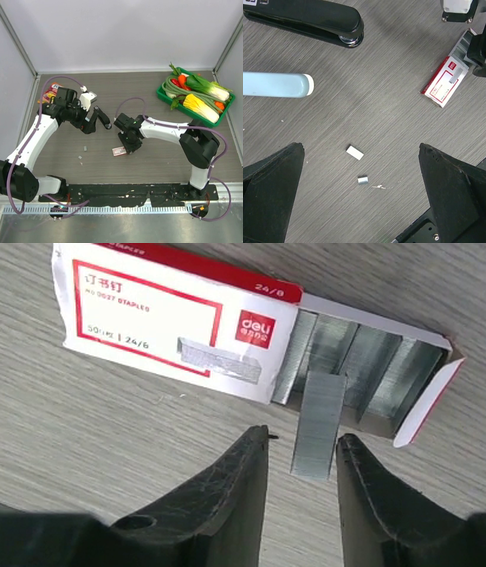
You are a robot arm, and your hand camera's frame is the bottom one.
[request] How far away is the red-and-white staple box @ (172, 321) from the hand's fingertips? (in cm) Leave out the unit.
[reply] 5
